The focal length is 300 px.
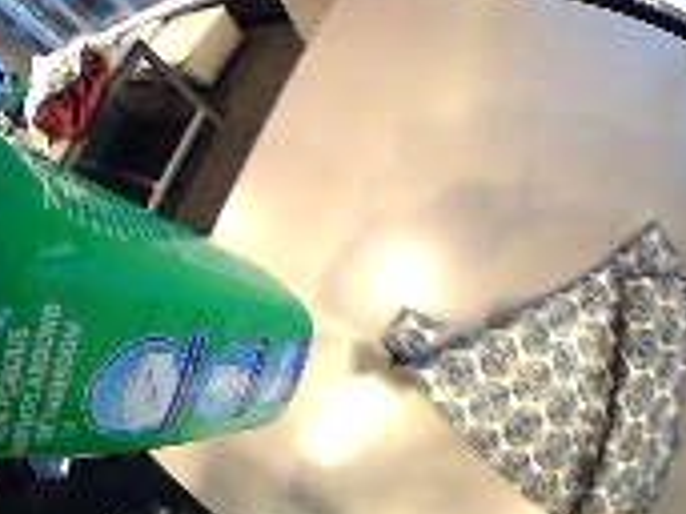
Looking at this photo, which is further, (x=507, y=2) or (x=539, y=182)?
(x=507, y=2)

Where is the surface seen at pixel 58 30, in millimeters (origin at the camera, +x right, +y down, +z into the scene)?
(-3439, -2727, 2015)

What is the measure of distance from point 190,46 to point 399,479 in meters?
1.785

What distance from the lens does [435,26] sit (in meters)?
0.415

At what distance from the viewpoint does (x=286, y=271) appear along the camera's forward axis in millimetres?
373

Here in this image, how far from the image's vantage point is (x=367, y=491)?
0.276 m

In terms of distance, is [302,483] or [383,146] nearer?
[302,483]

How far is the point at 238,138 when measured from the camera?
1336 millimetres

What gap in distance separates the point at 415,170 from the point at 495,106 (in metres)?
0.145

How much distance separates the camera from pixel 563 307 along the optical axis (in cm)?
25.4

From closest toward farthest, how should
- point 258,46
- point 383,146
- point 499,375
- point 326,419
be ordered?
point 499,375 → point 326,419 → point 383,146 → point 258,46

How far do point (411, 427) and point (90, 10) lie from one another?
13.567 ft

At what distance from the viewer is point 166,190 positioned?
4.224 feet

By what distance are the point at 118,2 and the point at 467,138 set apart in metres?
3.539

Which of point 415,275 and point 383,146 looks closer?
point 415,275

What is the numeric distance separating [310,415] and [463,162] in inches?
13.30

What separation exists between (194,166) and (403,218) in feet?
4.475

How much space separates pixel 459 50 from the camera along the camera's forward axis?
389 mm

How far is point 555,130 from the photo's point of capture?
31.9 cm

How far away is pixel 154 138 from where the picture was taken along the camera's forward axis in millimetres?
1536

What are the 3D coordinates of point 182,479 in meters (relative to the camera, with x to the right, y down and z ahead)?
(-0.206, 0.313, 0.327)

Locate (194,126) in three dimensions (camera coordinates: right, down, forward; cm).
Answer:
(-68.8, -60.6, 123.2)

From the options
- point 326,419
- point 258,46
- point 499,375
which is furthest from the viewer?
point 258,46
